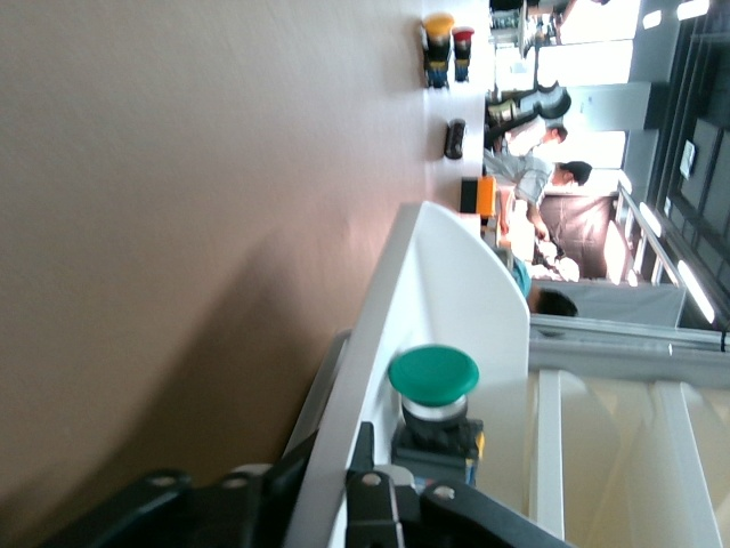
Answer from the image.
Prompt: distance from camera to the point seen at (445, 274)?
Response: about 249 millimetres

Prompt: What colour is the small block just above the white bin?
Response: The block is orange and black.

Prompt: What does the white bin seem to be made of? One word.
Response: Plastic

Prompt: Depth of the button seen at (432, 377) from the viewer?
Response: about 187 millimetres

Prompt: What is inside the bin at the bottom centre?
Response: It is a push button with a round cap.

